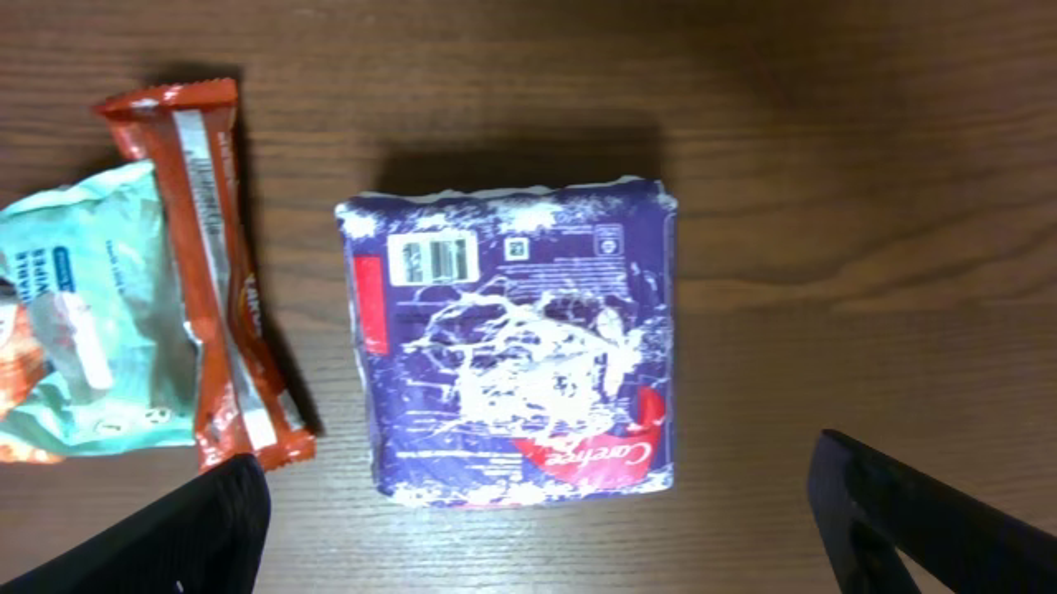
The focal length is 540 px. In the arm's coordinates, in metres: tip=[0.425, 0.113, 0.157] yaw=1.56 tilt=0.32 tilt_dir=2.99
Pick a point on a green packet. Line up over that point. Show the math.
Green packet: at (86, 254)
Where the gripper would land: (511, 362)
Gap right in the picture ≈ -0.163 m
Gap up in the picture ≈ 0.037 m
Picture right, in the arm's axes = (cos(yaw), sin(yaw)) = (cos(1.56), sin(1.56)) = (0.011, 1.000)
Picture up, in the arm's axes = (-sin(yaw), cos(yaw)) = (-1.000, 0.011)
Move = gap right × picture right + gap up × picture up = -0.163 × (0.011, 1.000) + 0.037 × (-1.000, 0.011) = (-0.039, -0.163) m
Target = tip + move = (0.425, 0.113) + (-0.039, -0.163) = (0.386, -0.050) m
Distance to move = √((-0.039)² + (-0.163)²) = 0.168 m
Already lined up (within 0.02 m)? 0.168 ≥ 0.02, so no
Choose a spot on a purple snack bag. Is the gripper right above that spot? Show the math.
Purple snack bag: at (512, 287)
Where the gripper would land: (511, 362)
Gap right in the picture ≈ 0.001 m
Gap up in the picture ≈ 0.027 m
Picture right, in the arm's axes = (cos(yaw), sin(yaw)) = (cos(1.56), sin(1.56)) = (0.011, 1.000)
Picture up, in the arm's axes = (-sin(yaw), cos(yaw)) = (-1.000, 0.011)
Move = gap right × picture right + gap up × picture up = 0.001 × (0.011, 1.000) + 0.027 × (-1.000, 0.011) = (-0.027, 0.001) m
Target = tip + move = (0.425, 0.113) + (-0.027, 0.001) = (0.398, 0.114) m
Distance to move = √((-0.027)² + 0.001²) = 0.027 m
Lined up (within 0.02 m)? 0.027 ≥ 0.02, so no
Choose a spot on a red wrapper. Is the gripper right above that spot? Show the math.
Red wrapper: at (170, 121)
Where the gripper would land: (511, 362)
Gap right in the picture ≈ -0.136 m
Gap up in the picture ≈ 0.091 m
Picture right, in the arm's axes = (cos(yaw), sin(yaw)) = (cos(1.56), sin(1.56)) = (0.011, 1.000)
Picture up, in the arm's axes = (-sin(yaw), cos(yaw)) = (-1.000, 0.011)
Move = gap right × picture right + gap up × picture up = -0.136 × (0.011, 1.000) + 0.091 × (-1.000, 0.011) = (-0.092, -0.135) m
Target = tip + move = (0.425, 0.113) + (-0.092, -0.135) = (0.333, -0.022) m
Distance to move = √((-0.092)² + (-0.135)²) = 0.163 m
Lined up (within 0.02 m)? 0.163 ≥ 0.02, so no
